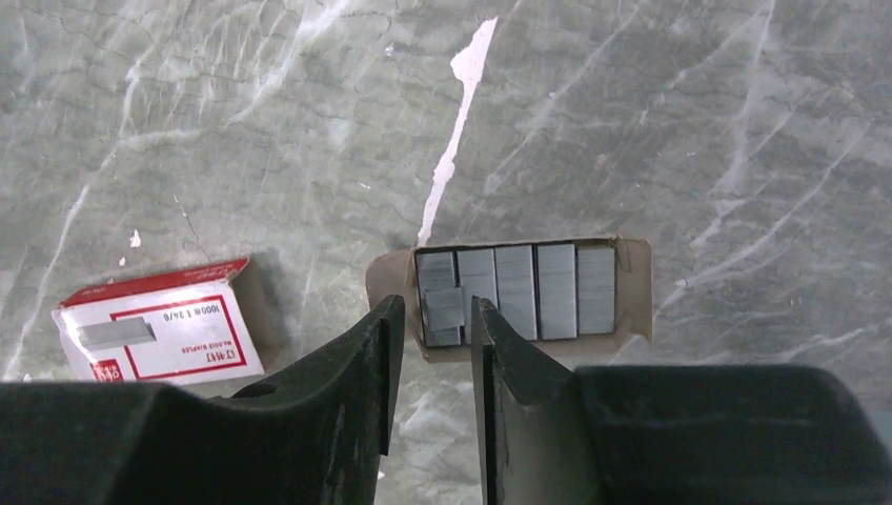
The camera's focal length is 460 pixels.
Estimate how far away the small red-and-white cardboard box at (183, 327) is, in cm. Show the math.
True size ≈ 7.2 cm
Edges: (63, 350), (270, 312)
Size in pixels = √((270 - 63)² + (350 - 312)²) = 210 px
Distance = focal length · true size / size in pixels = 460 · 7.2 / 210 = 15.8 cm
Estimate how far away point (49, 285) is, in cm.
17.2
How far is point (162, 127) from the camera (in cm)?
15.5
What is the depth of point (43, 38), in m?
0.149
